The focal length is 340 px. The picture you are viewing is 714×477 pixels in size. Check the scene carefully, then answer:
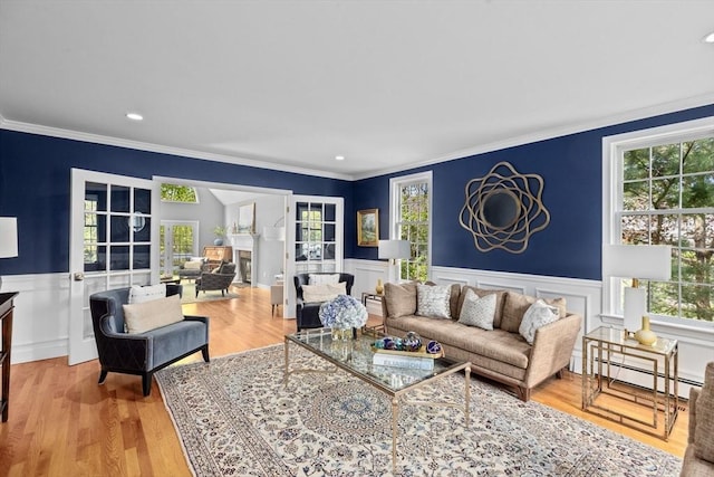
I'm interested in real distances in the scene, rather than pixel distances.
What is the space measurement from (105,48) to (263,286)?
721 centimetres

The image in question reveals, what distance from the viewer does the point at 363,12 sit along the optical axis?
70.5 inches

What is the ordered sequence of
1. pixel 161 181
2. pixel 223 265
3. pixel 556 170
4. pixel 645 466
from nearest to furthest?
pixel 645 466, pixel 556 170, pixel 161 181, pixel 223 265

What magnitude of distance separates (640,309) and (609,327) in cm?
41

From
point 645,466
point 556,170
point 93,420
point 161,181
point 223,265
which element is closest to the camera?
point 645,466

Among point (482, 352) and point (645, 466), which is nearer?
point (645, 466)

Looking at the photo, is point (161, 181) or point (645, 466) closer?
point (645, 466)

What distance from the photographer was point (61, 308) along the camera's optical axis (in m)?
3.86

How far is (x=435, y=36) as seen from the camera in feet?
6.57

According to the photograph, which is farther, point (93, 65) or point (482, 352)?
point (482, 352)

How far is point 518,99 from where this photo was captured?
2932 mm

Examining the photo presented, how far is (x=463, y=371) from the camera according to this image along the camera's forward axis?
3.31 meters

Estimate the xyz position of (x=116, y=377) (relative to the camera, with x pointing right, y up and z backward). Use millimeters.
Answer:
(-2326, -1338, -3320)

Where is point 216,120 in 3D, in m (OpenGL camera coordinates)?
(-1.41, 1.19, -3.45)

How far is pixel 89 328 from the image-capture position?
12.3 feet

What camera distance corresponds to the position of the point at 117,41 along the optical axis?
2062 mm

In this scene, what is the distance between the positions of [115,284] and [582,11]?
4.88 m

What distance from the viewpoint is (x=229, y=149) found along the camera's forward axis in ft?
15.1

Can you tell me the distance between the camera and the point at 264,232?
8.04 meters

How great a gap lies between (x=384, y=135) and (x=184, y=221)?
28.9ft

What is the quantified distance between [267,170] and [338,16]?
385 cm

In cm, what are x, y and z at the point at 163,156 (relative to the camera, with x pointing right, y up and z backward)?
(-254, 107, -450)

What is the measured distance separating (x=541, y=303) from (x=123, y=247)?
15.1ft
